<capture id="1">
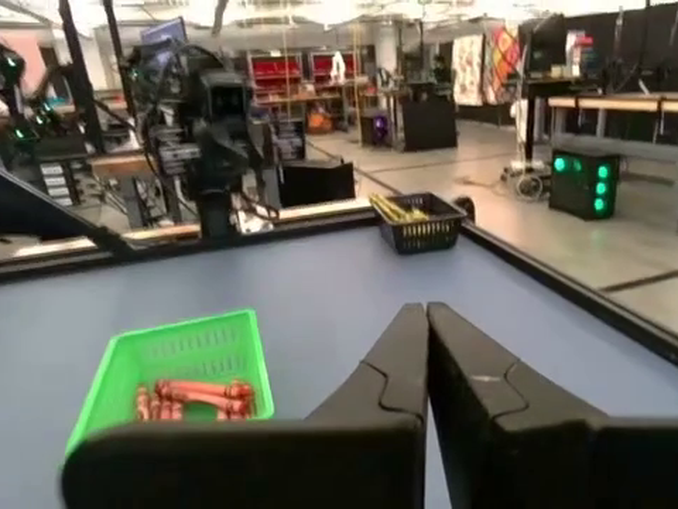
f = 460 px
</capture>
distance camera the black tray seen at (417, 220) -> ~24.9 in
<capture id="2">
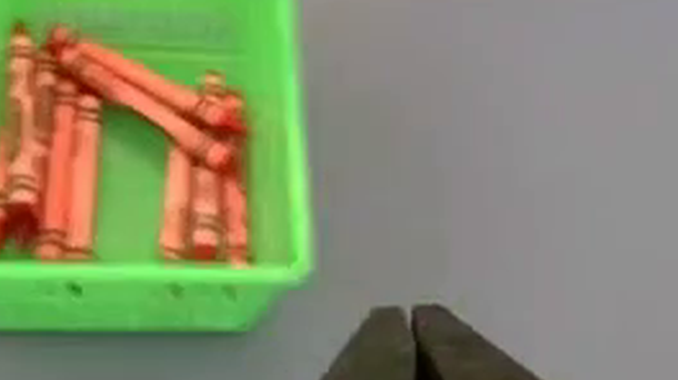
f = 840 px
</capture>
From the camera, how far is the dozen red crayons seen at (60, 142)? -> ~11.7 in
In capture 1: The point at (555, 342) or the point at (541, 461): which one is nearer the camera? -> the point at (541, 461)
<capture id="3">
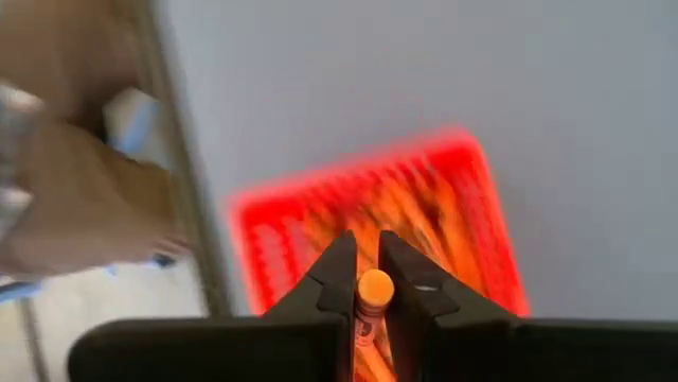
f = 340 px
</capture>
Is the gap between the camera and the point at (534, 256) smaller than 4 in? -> no
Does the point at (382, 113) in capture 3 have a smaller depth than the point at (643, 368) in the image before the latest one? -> yes
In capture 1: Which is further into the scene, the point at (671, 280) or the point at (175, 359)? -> the point at (671, 280)
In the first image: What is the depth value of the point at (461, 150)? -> ~196.8 in
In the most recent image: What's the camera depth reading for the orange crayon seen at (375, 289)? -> ~3.0 in
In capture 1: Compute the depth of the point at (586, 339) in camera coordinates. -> ~16.3 in
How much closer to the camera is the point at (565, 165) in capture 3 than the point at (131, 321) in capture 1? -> 14.3 in
